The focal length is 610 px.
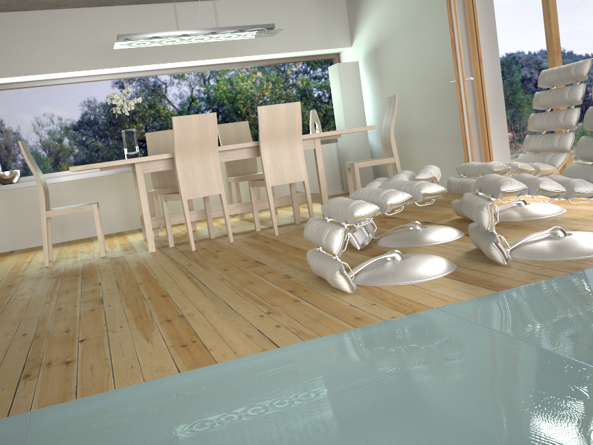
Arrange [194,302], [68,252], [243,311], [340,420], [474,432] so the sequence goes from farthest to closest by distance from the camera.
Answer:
1. [68,252]
2. [194,302]
3. [243,311]
4. [340,420]
5. [474,432]

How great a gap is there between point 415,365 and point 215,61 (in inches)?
235

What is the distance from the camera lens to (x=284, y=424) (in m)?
1.55

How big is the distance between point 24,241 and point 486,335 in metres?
5.64

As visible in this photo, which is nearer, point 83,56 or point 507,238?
point 507,238

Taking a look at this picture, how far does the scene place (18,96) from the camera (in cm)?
665

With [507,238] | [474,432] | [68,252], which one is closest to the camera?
[474,432]

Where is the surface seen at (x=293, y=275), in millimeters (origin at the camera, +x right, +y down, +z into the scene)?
(-15, 282, 3250)

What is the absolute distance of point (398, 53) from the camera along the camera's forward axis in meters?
6.47

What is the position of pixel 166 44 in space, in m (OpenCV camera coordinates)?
(-1.16, -1.59, 5.35)

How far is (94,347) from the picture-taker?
2449 millimetres

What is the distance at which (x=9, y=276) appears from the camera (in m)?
4.64

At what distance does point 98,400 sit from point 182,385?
25cm

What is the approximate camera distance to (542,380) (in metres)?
1.59

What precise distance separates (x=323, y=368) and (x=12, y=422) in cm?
93

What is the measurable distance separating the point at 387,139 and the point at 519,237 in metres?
2.58

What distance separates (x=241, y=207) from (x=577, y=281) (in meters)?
3.50

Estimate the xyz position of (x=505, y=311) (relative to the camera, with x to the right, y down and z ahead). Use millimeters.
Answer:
(739, 315, 2168)

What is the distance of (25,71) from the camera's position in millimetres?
6266

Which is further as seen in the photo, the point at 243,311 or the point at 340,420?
the point at 243,311

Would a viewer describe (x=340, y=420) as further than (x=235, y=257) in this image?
No

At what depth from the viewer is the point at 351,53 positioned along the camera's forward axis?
24.6 feet

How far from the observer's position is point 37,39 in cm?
628
